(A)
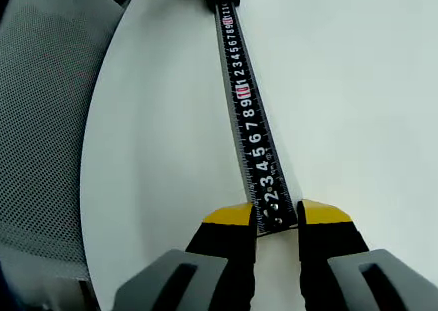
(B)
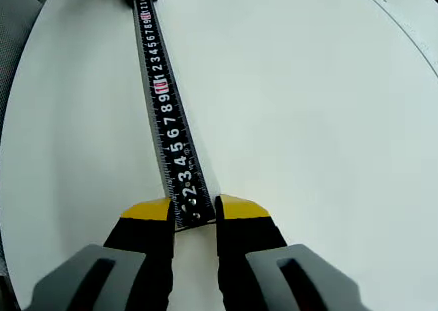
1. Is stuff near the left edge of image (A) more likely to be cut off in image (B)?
yes
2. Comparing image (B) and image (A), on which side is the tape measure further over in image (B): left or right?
left
